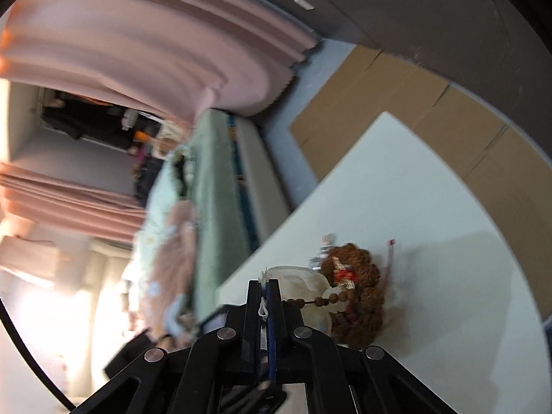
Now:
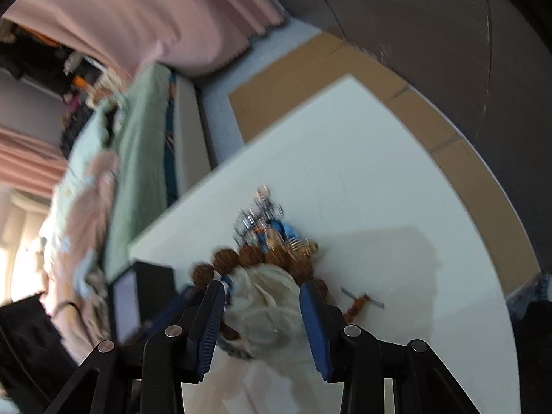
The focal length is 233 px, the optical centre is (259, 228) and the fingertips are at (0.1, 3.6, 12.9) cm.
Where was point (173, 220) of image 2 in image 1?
[257, 262]
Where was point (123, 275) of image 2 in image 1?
[213, 316]
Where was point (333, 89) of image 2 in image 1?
[376, 122]
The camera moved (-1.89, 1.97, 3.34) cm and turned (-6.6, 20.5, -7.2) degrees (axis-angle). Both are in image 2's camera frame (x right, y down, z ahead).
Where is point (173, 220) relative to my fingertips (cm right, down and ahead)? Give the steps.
Match in image 1: (257, 262)
Lens distortion: too large to triangulate
Depth by eye ≈ 30.8 cm
Right of the camera ≈ -12.0 cm
Down from the camera ≈ -1.2 cm
Offset = (right, down, depth) - fingertips = (-12.0, -1.2, 30.8) - (0.1, 3.6, 12.9) = (-12.1, -4.8, 17.9) cm
If I closed now, would that point be between the fingertips? no
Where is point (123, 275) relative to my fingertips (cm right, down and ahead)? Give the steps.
Match in image 1: (213, 316)
Lens distortion: too large to triangulate
Depth by eye ≈ 24.9 cm
Right of the camera ≈ -16.9 cm
Down from the camera ≈ 5.8 cm
Offset = (right, down, depth) - fingertips = (-16.9, 5.8, 24.9) - (0.1, 3.6, 12.9) = (-17.0, 2.2, 12.0) cm
If I closed now, would that point be between the fingertips? no
